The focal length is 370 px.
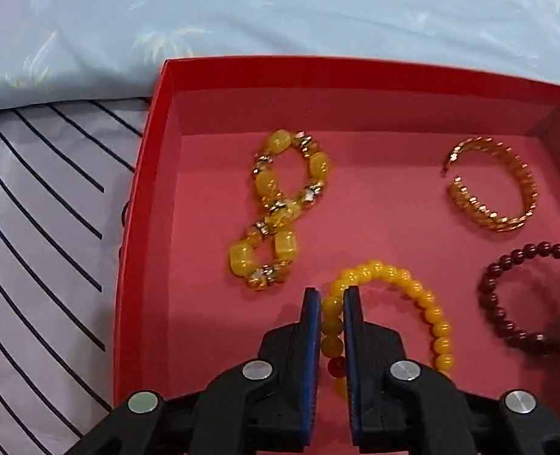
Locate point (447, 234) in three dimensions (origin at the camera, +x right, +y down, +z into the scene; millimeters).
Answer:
(81, 4, 170)

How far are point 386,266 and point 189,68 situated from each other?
12.5 centimetres

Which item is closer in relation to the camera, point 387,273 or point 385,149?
point 387,273

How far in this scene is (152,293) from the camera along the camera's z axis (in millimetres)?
131

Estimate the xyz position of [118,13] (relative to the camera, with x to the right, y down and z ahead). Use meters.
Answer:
(-0.103, -0.126, 0.186)

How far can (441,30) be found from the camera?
20.6 centimetres

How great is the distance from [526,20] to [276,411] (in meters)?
0.34

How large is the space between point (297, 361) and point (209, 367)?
0.07 m

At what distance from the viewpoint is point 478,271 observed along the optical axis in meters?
0.16

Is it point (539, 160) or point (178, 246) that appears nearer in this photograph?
point (178, 246)

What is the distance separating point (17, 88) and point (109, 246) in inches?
4.66

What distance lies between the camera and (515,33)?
0.22 m

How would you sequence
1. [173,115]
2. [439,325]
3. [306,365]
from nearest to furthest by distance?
[306,365]
[439,325]
[173,115]

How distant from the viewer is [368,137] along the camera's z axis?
195 mm

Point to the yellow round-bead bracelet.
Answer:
(395, 280)

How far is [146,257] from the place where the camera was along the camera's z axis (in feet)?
0.42

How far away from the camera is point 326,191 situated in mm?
178

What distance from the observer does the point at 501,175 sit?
188 millimetres
